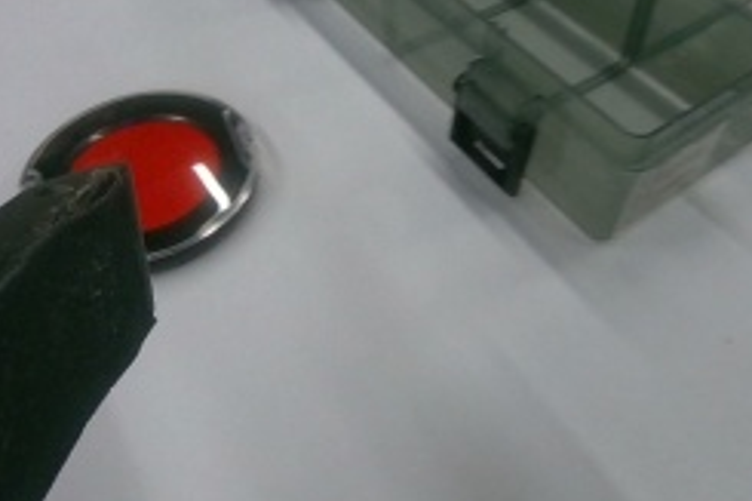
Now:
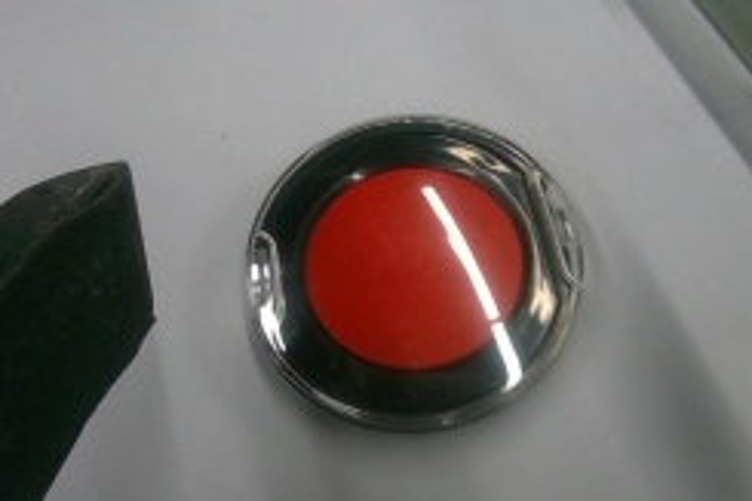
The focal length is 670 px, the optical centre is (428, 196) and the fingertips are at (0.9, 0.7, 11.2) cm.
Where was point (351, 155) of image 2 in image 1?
[99, 120]
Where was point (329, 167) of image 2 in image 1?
[83, 129]
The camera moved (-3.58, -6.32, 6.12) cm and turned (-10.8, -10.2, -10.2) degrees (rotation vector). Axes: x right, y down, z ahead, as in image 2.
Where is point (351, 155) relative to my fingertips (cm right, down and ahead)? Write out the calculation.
Match in image 1: (99, 120)
Lens distortion: small
Corrected for the turn = (99, 120) rotated by (10.8, 10.2, 10.2) degrees = (254, -49)
Shift in y = -49 - 155 = -204 px
Pixels from centre = -49 - 196 = -245 px
Depth = (focal length · move down - pixels from centre · move ahead) / shift = (670 · (-6.32) - (-245) · 6.12) / (-204) = (-4234.4 - (-1499.4)) / (-204) = -2735 / (-204) = 13.4 cm
Right of the camera = (x - centre x) · depth / focal length = (351 - 428) · 13.4 / 670 = -1.5 cm
Down from the camera = (y - centre y) · depth / focal length = (155 - 196) · 13.4 / 670 = -0.8 cm
From the fingertips = (right, down, depth) - fingertips = (-1.5, -0.8, 13.4) - (0.9, 0.7, 11.2) = (-2.4, -1.5, 2.2) cm
Between the fingers? no
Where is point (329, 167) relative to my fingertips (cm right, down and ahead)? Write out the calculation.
Match in image 1: (83, 129)
Lens distortion: small
Corrected for the turn = (83, 129) rotated by (10.8, 10.2, 10.2) degrees = (238, -42)
Shift in y = -42 - 167 = -209 px
Pixels from centre = -42 - 196 = -238 px
Depth = (focal length · move down - pixels from centre · move ahead) / shift = (670 · (-6.32) - (-238) · 6.12) / (-209) = (-4234.4 - (-1456.56)) / (-209) = -2777.84 / (-209) = 13.3 cm
Right of the camera = (x - centre x) · depth / focal length = (329 - 428) · 13.3 / 670 = -2.0 cm
Down from the camera = (y - centre y) · depth / focal length = (167 - 196) · 13.3 / 670 = -0.6 cm
From the fingertips = (right, down, depth) - fingertips = (-2.0, -0.6, 13.3) - (0.9, 0.7, 11.2) = (-2.9, -1.3, 2.1) cm
Between the fingers? no
